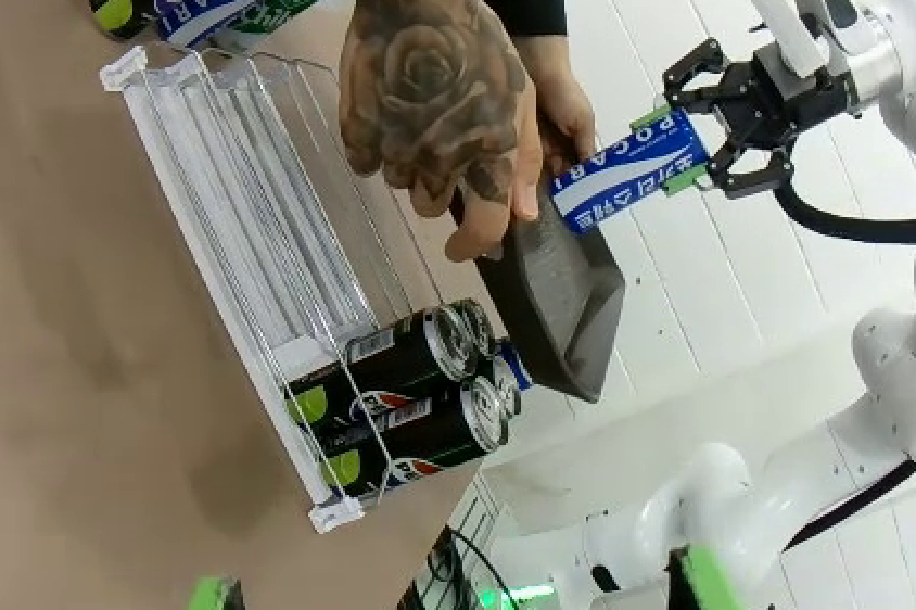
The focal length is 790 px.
After a quarter turn to the left, which edge would the rack at [246, 153] be closer to, the bottom or top?
Answer:
bottom
Should a centred tool travel away from or towards the left side of the frame to grab the rack at [246, 153]?
Answer:
towards
